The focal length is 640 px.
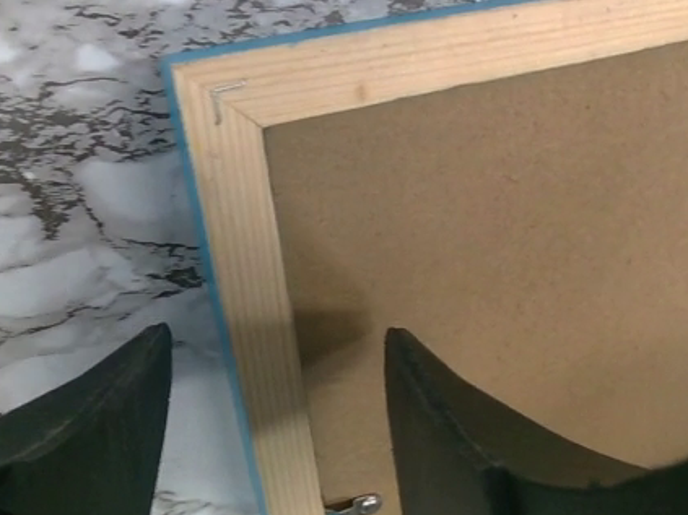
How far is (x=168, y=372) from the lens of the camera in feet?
0.464

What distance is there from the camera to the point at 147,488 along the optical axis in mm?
121

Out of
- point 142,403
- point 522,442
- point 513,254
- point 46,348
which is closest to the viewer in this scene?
point 522,442

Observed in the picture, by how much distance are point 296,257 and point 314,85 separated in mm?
40

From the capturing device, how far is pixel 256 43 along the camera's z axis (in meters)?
0.132

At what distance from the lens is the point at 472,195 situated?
0.158 m

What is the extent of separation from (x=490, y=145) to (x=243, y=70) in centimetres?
6.3

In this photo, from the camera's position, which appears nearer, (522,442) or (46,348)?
(522,442)

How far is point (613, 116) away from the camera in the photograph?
6.39 inches

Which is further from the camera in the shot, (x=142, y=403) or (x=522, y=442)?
(x=142, y=403)

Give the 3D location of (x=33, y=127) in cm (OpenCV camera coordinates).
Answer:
(-6.3, -2.6, 12.6)

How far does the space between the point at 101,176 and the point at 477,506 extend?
0.102 metres

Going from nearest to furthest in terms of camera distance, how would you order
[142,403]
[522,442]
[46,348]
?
[522,442] → [142,403] → [46,348]

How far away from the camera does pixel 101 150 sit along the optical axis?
5.19 inches

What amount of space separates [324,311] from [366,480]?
5.5 cm

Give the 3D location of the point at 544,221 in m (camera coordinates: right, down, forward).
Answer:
(0.052, -0.009, 0.169)

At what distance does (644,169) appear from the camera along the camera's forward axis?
0.174 m

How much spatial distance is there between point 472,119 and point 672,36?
0.159 ft

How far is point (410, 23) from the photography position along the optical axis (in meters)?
0.137

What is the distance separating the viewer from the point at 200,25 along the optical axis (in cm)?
13.1

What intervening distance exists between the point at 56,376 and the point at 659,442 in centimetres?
19.2

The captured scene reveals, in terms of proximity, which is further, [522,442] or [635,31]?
[635,31]

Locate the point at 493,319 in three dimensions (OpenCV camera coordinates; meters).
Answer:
(0.040, 0.017, 0.174)
